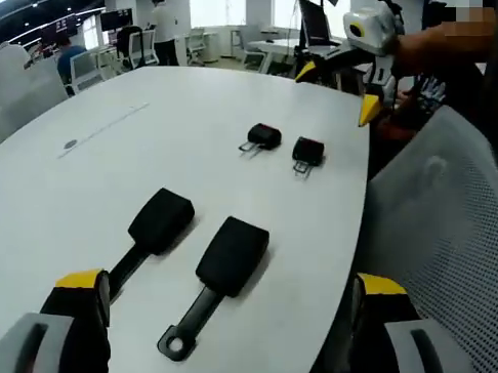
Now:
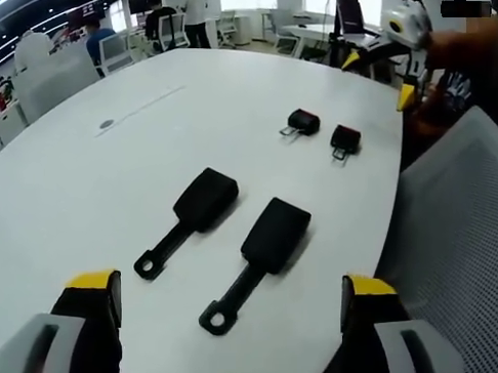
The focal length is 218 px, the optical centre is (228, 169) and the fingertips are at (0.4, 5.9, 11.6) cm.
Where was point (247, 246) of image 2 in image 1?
[202, 268]
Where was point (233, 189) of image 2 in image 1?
[188, 209]
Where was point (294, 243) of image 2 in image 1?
[253, 263]
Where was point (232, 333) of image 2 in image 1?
[191, 359]
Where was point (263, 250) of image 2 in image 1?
[220, 272]
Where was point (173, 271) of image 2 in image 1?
[130, 295]
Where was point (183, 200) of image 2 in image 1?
[138, 222]
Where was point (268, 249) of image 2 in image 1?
[224, 270]
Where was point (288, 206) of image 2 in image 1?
[244, 225]
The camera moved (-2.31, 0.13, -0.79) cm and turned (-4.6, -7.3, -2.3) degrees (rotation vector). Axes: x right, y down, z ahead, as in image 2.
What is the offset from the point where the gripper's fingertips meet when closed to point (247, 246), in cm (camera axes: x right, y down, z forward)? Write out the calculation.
Match in image 1: (202, 268)
Lens distortion: too large to triangulate
Estimated depth ≈ 20.9 cm
Right of the camera ≈ 1.9 cm
Down from the camera ≈ 7.7 cm
From the fingertips = (right, down, depth) - fingertips = (1.9, 7.7, 20.9) - (0.4, 5.9, 11.6) = (1.5, 1.8, 9.3) cm
Between the fingers? no
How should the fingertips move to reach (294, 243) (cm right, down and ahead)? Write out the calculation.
Match in image 1: (253, 263)
Lens distortion: too large to triangulate
Estimated depth ≈ 20.3 cm
Right of the camera ≈ 6.6 cm
Down from the camera ≈ 7.4 cm
From the fingertips = (right, down, depth) - fingertips = (6.6, 7.4, 20.3) - (0.4, 5.9, 11.6) = (6.2, 1.5, 8.7) cm
Between the fingers? no
